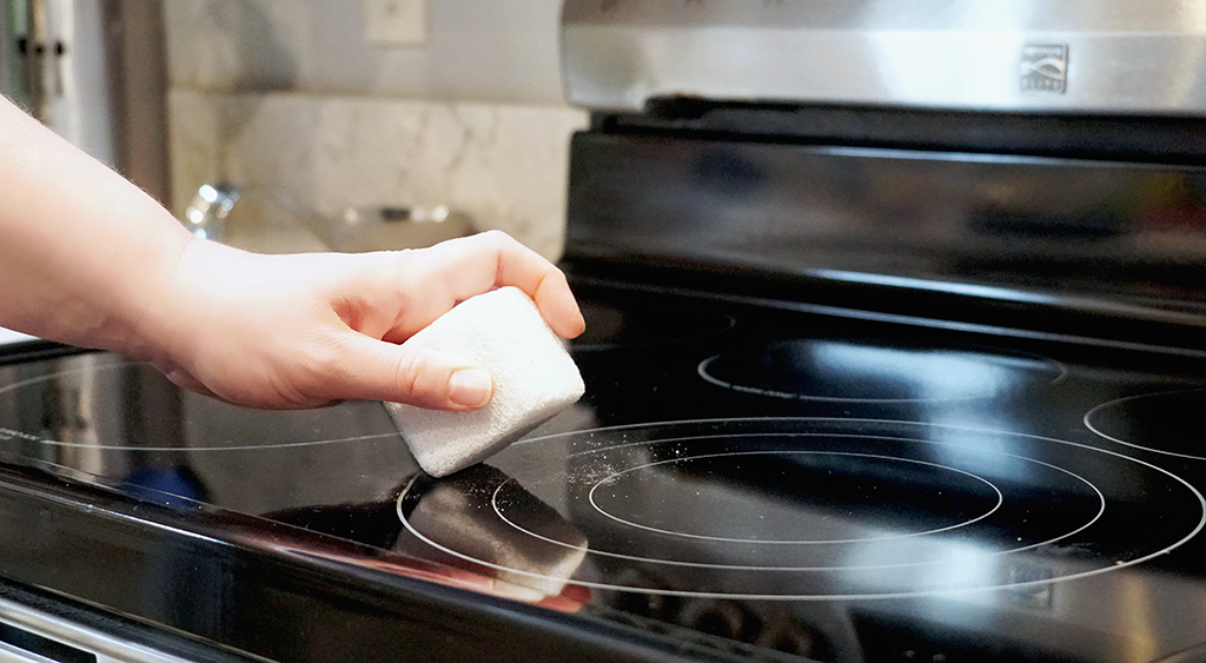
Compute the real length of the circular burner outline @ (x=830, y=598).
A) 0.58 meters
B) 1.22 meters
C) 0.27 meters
C
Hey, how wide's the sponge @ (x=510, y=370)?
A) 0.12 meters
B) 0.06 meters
B
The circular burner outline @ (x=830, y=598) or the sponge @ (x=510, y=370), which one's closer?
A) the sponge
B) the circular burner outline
B
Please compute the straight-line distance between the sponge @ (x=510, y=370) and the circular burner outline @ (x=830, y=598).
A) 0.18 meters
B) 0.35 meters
A
